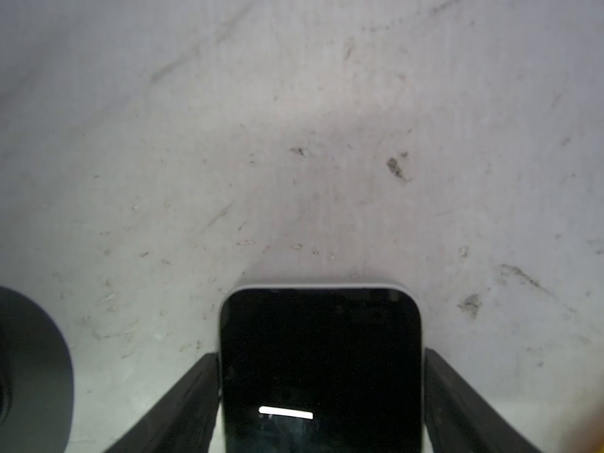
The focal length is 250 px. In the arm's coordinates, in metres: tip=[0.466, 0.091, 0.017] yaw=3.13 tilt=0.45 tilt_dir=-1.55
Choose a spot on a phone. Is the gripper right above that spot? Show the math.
Phone: pixel (321, 372)
Where the gripper would land: (317, 366)
Error right in the image ≈ 0.002 m
Error up in the image ≈ 0.002 m
Image right, in the arm's axes = (cos(yaw), sin(yaw)) = (cos(3.13), sin(3.13)) = (-1.000, 0.012)
Image up, in the arm's axes = (-sin(yaw), cos(yaw)) = (-0.012, -1.000)
Move = error right × image right + error up × image up = 0.002 × (-1.000, 0.012) + 0.002 × (-0.012, -1.000) = (-0.002, -0.002) m
Target = tip + move = (0.466, 0.091) + (-0.002, -0.002) = (0.464, 0.089) m
Length of the move = √((-0.002)² + (-0.002)²) = 0.003 m
Lined up (within 0.02 m)? 0.003 < 0.02, so yes
